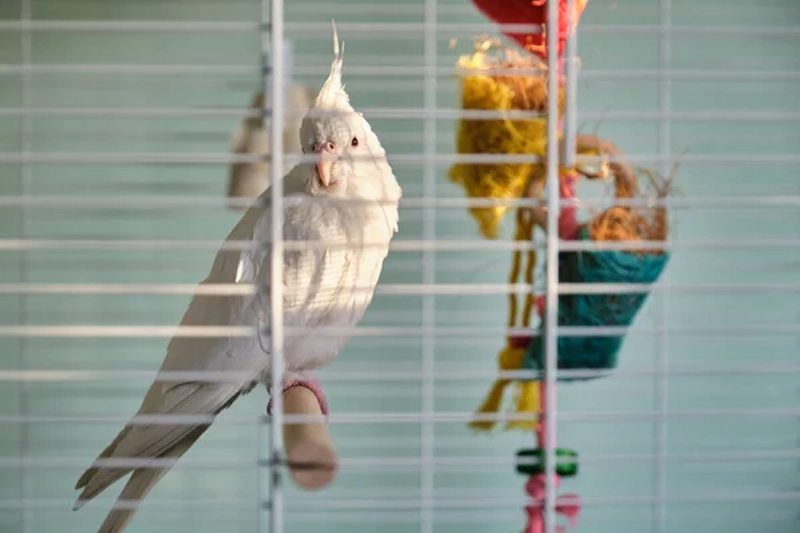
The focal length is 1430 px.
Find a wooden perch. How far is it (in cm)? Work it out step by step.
Position in the image: (308, 441)
Edge pixels: (296, 387), (318, 489)
Apparent size = sqrt((318 - 296)**2 + (489 - 387)**2) = 104 px
Actual size ~ 4.7 cm
Distance = focal length * actual size / apparent size = 1430 * 4.7 / 104 = 64.6 cm
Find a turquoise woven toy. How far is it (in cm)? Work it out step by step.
Position in the image: (596, 307)
Edge pixels: (559, 379), (628, 252)
Apparent size = sqrt((628 - 559)**2 + (379 - 252)**2) = 145 px
Actual size ~ 7.6 cm
Distance = focal length * actual size / apparent size = 1430 * 7.6 / 145 = 75.0 cm
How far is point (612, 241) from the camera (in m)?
0.735
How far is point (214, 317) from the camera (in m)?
0.746
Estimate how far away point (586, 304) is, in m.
0.752
